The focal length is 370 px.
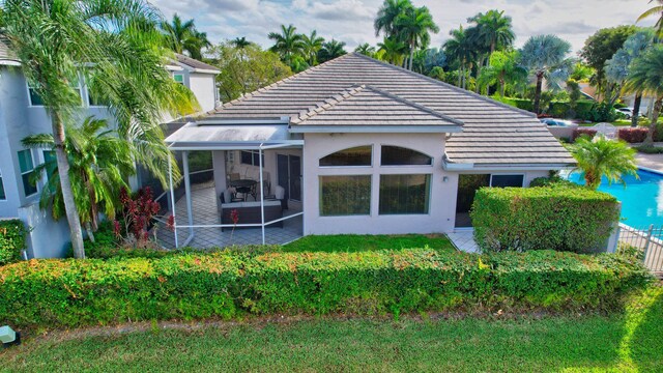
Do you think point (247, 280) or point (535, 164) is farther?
point (535, 164)

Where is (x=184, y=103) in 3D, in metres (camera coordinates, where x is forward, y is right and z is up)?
(11.96, -4.69, 2.67)

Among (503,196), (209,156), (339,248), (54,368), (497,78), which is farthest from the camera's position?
(497,78)

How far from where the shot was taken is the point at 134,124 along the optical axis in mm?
10164

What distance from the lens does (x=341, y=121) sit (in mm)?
12945

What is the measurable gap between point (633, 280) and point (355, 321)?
6.80 meters

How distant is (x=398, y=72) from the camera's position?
19.5 meters

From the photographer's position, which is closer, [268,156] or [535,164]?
[535,164]

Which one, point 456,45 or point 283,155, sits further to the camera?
point 456,45

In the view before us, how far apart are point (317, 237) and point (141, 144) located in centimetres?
672

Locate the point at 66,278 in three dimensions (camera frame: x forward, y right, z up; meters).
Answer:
(8.16, -5.78, -2.00)

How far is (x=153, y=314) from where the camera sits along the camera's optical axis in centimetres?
859

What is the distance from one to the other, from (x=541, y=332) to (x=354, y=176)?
7691mm

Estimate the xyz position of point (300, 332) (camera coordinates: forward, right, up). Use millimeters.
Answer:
(8422, -689, -3281)

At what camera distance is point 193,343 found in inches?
317

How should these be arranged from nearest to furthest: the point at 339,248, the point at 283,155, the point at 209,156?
1. the point at 339,248
2. the point at 283,155
3. the point at 209,156

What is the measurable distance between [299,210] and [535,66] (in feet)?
135

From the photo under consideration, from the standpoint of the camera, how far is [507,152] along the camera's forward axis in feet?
47.7

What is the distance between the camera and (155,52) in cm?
948

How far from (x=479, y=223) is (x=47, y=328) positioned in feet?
38.4

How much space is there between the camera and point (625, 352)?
7.85 m

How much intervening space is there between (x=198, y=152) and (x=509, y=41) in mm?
50446

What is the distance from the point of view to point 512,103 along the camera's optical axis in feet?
172
